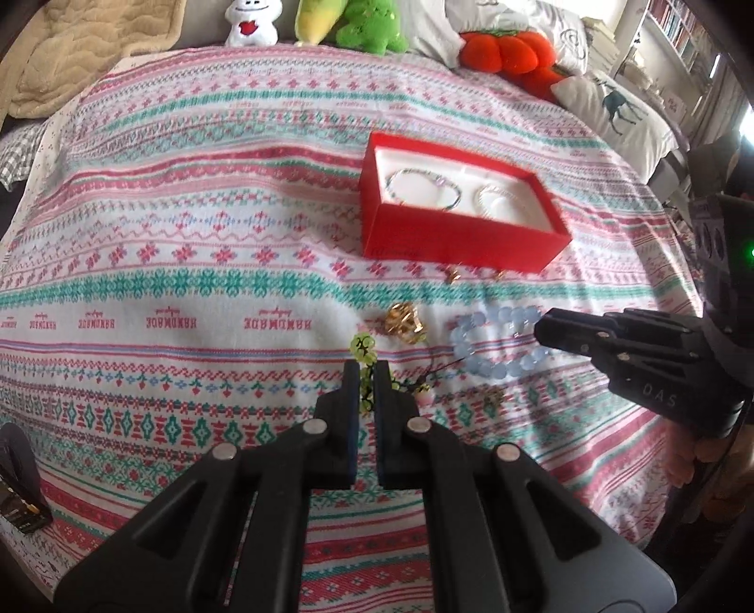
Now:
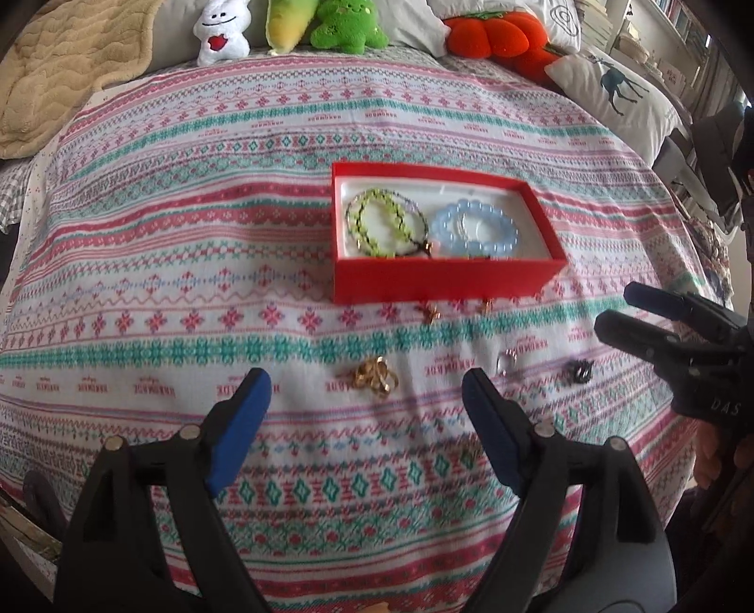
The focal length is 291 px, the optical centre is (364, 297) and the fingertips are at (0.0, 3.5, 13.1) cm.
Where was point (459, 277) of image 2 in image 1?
[481, 239]
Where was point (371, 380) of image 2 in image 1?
[398, 327]
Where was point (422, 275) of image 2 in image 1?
[450, 231]
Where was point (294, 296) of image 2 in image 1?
[327, 245]
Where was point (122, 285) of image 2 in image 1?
[149, 219]
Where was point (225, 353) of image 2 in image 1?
[259, 286]
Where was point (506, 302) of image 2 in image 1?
[516, 274]
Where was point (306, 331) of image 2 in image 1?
[337, 277]
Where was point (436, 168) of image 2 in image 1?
[460, 150]
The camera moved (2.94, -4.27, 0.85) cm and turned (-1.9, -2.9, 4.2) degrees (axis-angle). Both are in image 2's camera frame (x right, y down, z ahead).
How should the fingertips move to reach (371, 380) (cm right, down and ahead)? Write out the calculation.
Same point in image 1: (398, 327)
Lens distortion: small
Corrected for the turn = (398, 327) rotated by (1.9, 2.9, -4.2) degrees = (415, 314)
Shift in y = 314 - 380 = -66 px
Pixels from centre = 314 - 297 = 17 px
Depth = (focal length * move down - pixels from centre * move ahead) / shift = (291 * (-4.27) - 17 * 0.85) / (-66) = (-1242.57 - 14.45) / (-66) = -1257.02 / (-66) = 19.0 cm
Right of the camera: about 0.4 cm
Down from the camera: about 5.6 cm
Offset = (right, down, depth) - fingertips = (0.4, 5.6, 19.0) - (0.0, 3.5, 13.1) = (0.4, 2.1, 5.9) cm
Between the fingers? no
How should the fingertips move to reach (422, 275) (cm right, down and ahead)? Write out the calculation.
Same point in image 1: (450, 231)
Lens distortion: small
Corrected for the turn = (450, 231) rotated by (1.9, 2.9, -4.2) degrees = (461, 213)
Shift in y = 213 - 275 = -62 px
Pixels from centre = 213 - 297 = -84 px
Depth = (focal length * move down - pixels from centre * move ahead) / shift = (291 * (-4.27) - (-84) * 0.85) / (-62) = (-1242.57 - (-71.4)) / (-62) = -1171.17 / (-62) = 18.9 cm
Right of the camera = (x - centre x) * depth / focal length = (422 - 364) * 18.9 / 291 = 3.8 cm
Down from the camera = (y - centre y) * depth / focal length = (275 - 297) * 18.9 / 291 = -1.4 cm
Offset = (right, down, depth) - fingertips = (3.8, -1.4, 18.9) - (0.0, 3.5, 13.1) = (3.8, -4.9, 5.8) cm
Between the fingers? no
